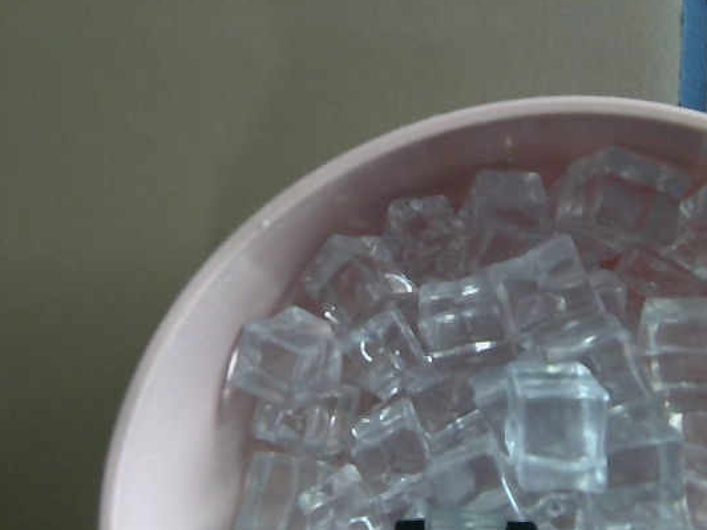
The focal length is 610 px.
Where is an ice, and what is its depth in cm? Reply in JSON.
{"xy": [556, 427], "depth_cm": 14.5}
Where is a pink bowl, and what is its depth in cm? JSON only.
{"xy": [188, 440], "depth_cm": 16.1}
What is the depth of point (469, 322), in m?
0.17
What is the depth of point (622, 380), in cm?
16.1
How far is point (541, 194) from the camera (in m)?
0.17
